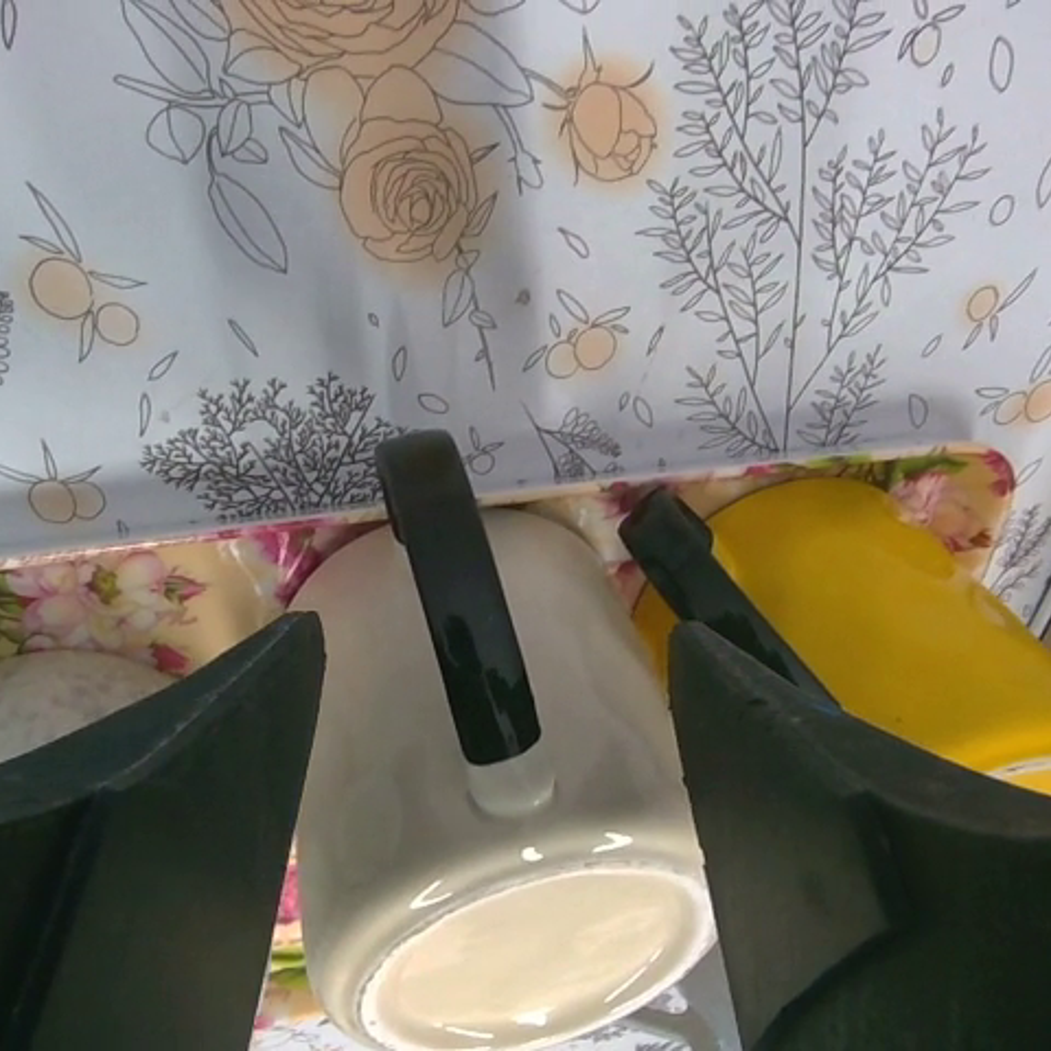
Input: Let me know the depth of the black handle at column 432, row 504.
Output: 0.15 m
Input: Which has the lower depth value, the white mug at column 504, row 885 or the yellow cup at column 907, row 640?
Output: the white mug
Input: how long is the thing, the black handle at column 432, row 504
Output: 0.06 m
